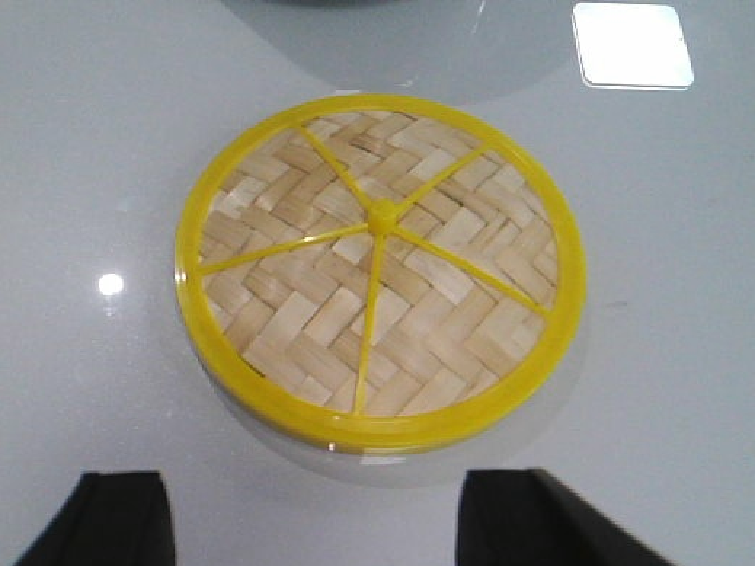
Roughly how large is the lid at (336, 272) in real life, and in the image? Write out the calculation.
Actual span ≈ 21.6 cm
Edges: (176, 272), (584, 272)
Span in pixels = 584 - 176 = 408 px
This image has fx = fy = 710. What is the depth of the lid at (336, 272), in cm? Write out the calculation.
Distance = focal length × actual span / span in pixels = 710 × 21.6 / 408 = 37.6 cm
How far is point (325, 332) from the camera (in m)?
0.352
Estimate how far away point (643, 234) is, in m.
0.417
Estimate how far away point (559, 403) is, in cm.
37.0
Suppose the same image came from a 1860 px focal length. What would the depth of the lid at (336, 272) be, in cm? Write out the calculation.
Distance = focal length × actual span / span in pixels = 1860 × 21.6 / 408 = 98.5 cm
